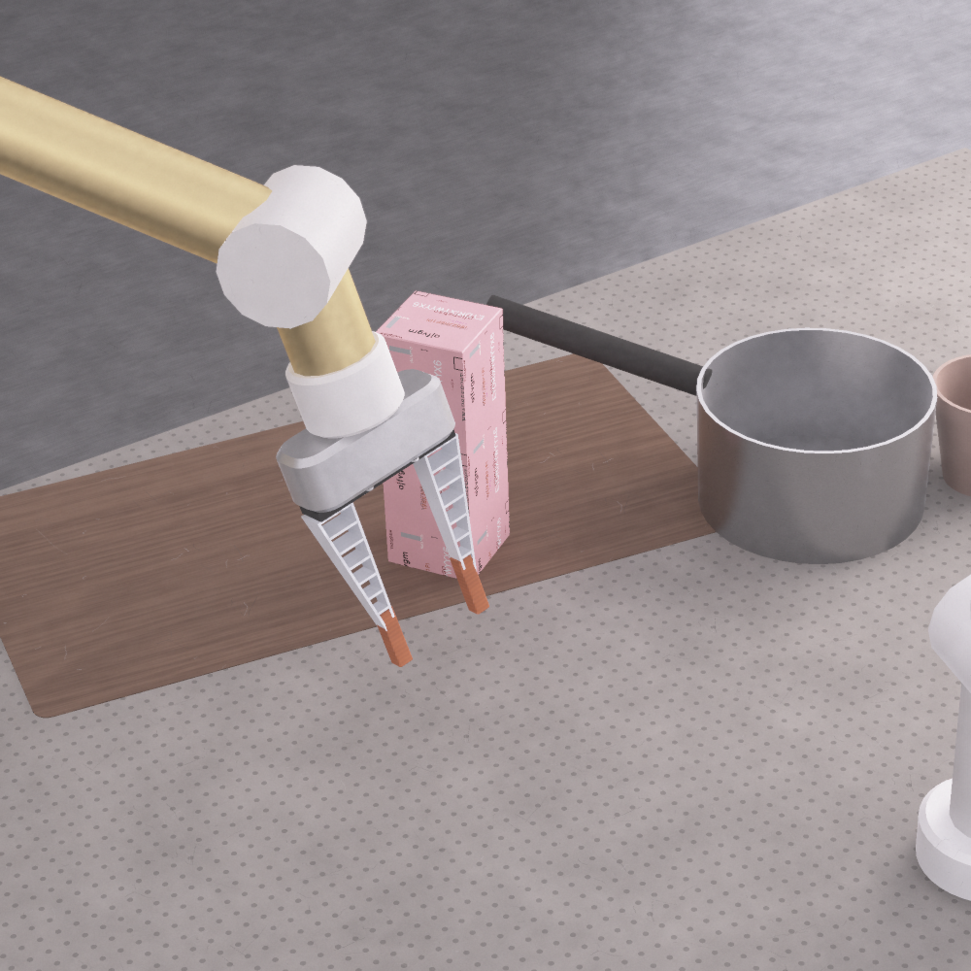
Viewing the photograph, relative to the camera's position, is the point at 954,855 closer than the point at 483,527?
Yes

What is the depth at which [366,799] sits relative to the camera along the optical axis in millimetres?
1564

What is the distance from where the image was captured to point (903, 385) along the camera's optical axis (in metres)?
1.819

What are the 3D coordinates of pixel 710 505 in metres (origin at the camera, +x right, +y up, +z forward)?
(0.162, -0.014, 1.789)

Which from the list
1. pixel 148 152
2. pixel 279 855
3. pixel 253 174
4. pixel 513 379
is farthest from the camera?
pixel 253 174

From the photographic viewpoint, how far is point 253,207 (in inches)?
53.99

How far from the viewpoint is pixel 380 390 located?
55.68 inches

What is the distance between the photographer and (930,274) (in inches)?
82.55

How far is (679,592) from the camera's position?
1734 mm

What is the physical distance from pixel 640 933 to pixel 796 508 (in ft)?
1.276

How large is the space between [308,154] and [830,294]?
1757 millimetres

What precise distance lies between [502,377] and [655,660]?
223mm

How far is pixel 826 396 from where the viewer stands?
6.123 ft

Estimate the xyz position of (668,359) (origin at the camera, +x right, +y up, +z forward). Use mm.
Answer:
(132, 91, 1801)

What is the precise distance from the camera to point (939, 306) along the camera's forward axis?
80.78 inches

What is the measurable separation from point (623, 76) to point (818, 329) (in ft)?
6.988

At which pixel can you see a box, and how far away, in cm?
(479, 415), 169.5 cm

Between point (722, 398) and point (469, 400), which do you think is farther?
point (722, 398)
